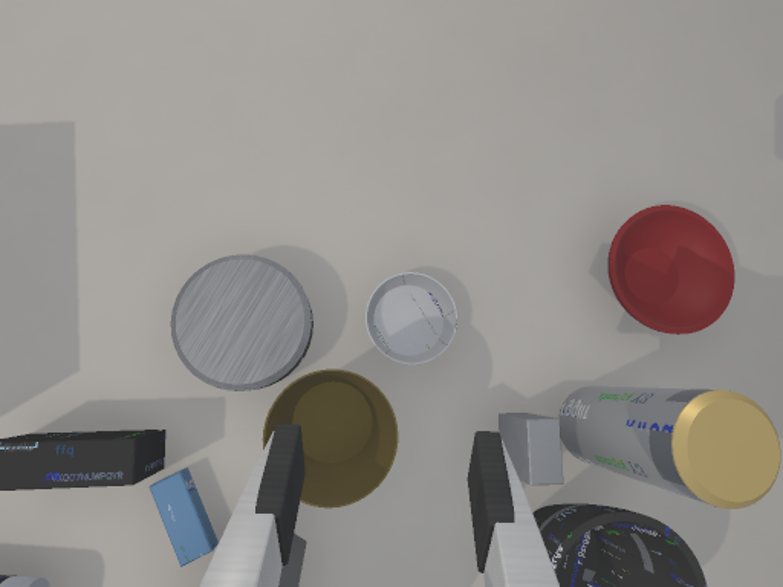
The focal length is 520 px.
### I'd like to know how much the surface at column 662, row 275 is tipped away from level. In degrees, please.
approx. 0 deg

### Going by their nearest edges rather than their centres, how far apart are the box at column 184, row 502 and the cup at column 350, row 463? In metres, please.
approx. 0.066 m

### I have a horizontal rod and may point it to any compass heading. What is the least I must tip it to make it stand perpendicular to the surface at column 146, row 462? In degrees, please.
approx. 0 deg

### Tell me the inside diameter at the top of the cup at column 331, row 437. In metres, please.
approx. 0.065 m

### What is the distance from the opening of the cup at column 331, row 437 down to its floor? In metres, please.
approx. 0.091 m

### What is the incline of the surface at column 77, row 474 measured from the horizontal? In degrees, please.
approx. 0 deg

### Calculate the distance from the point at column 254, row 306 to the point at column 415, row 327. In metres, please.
approx. 0.109 m

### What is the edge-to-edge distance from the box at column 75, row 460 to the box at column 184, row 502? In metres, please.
approx. 0.005 m

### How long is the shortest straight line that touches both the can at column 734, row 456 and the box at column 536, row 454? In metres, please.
approx. 0.021 m

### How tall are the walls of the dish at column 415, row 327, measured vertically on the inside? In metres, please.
approx. 0.014 m

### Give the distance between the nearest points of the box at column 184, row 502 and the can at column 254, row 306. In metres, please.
approx. 0.055 m

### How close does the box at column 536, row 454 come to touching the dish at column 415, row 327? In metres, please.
approx. 0.058 m

